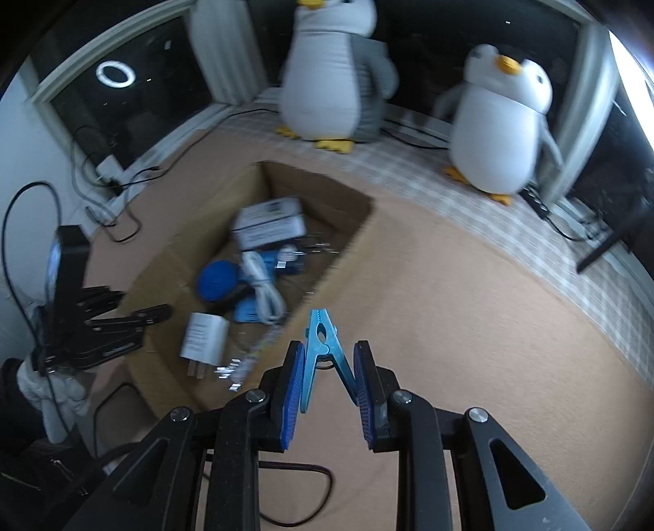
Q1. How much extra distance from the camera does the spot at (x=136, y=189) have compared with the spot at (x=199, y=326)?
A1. Roughly 18.1 centimeters farther from the camera.

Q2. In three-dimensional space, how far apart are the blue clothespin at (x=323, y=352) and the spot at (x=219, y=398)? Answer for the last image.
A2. approx 15.6 centimeters

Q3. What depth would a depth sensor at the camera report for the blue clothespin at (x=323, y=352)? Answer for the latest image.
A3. About 11.5 centimeters from the camera.

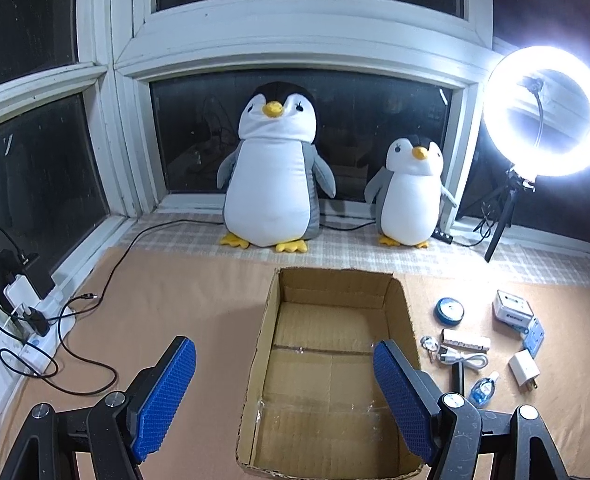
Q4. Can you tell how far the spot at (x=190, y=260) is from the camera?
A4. 48.8 centimeters or so.

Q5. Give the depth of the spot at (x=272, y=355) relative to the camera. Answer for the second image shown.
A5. Around 33.4 centimeters.

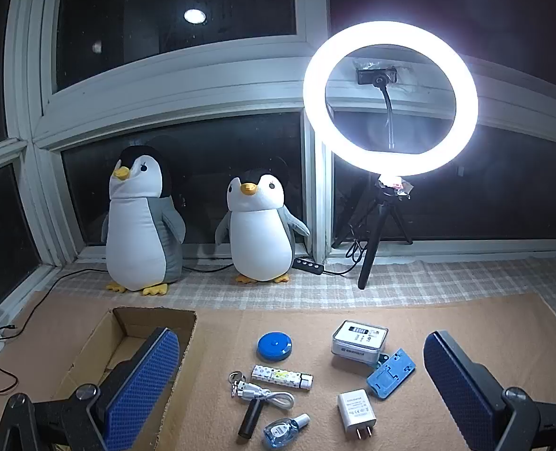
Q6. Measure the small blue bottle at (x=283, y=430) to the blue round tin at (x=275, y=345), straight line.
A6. Straight line: 14.1 centimeters.

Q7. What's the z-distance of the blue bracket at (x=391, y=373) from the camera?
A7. About 32.6 centimeters from the camera.

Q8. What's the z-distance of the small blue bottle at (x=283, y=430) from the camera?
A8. 26.5 centimeters or so.

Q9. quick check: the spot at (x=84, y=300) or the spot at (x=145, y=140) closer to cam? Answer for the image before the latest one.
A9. Closer: the spot at (x=84, y=300)

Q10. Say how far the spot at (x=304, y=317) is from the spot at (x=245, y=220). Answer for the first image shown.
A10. About 12.2 centimeters apart.

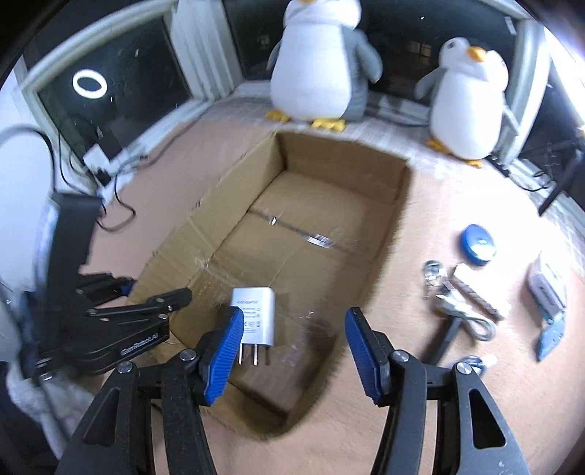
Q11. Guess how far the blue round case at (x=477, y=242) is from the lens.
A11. About 19.1 centimeters from the camera.

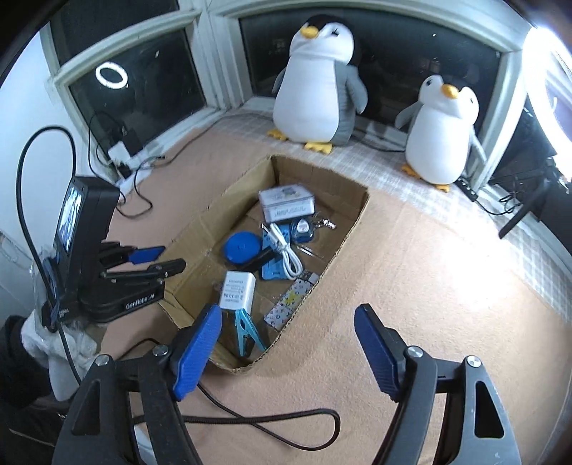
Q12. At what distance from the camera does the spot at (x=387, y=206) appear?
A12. Roughly 32.4 centimeters from the viewpoint.

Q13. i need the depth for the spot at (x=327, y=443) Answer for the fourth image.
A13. Its depth is about 13.8 centimeters.

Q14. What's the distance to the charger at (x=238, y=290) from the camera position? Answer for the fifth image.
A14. Estimated at 24.2 centimeters.

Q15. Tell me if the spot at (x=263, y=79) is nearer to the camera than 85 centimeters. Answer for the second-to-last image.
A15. yes

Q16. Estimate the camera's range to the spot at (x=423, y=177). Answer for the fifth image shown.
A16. Looks like 34.0 centimeters.

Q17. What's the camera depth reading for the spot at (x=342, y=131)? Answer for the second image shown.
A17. Roughly 54.9 centimeters.

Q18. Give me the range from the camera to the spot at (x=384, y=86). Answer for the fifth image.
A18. Somewhere near 34.9 centimeters.

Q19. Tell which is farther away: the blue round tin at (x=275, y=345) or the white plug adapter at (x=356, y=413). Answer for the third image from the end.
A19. The blue round tin is more distant.

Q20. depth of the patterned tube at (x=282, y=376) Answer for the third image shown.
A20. Estimated at 34.7 centimeters.

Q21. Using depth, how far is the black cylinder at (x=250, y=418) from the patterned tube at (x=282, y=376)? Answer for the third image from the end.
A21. Estimated: 7.8 centimeters.

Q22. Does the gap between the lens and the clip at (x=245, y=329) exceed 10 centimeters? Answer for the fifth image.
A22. yes

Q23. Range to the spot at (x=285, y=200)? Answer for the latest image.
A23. Roughly 27.1 centimeters from the viewpoint.

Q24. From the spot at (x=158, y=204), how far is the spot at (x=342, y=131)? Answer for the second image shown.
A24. About 46.2 centimeters.

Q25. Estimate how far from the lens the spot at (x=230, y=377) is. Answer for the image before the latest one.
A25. Somewhere near 17.2 centimeters.

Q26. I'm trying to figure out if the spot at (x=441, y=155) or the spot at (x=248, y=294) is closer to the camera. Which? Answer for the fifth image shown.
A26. Pretty sure it's the spot at (x=248, y=294).

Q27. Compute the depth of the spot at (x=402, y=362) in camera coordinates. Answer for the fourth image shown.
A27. 7.0 centimeters, roughly.

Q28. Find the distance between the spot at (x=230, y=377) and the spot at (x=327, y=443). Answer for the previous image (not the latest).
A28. Roughly 10.3 centimeters in a straight line.

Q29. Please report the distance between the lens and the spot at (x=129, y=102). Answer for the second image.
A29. Looks like 48.7 centimeters.

